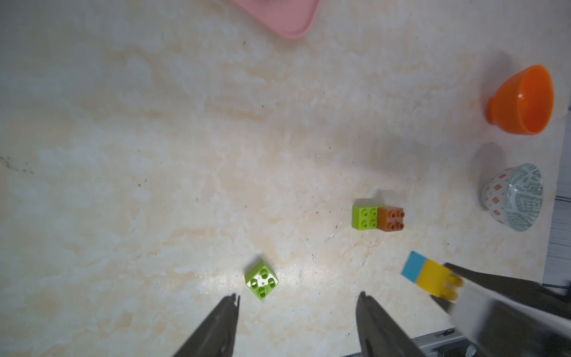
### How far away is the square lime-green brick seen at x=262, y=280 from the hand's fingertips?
179 mm.

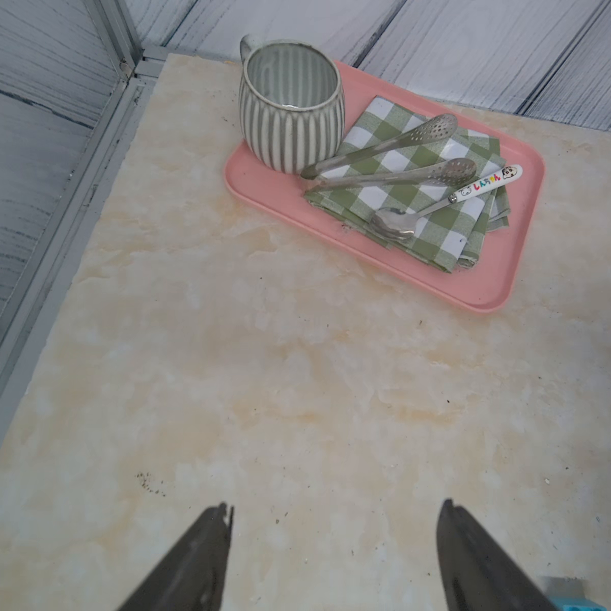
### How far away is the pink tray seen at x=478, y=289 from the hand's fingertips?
289 mm.

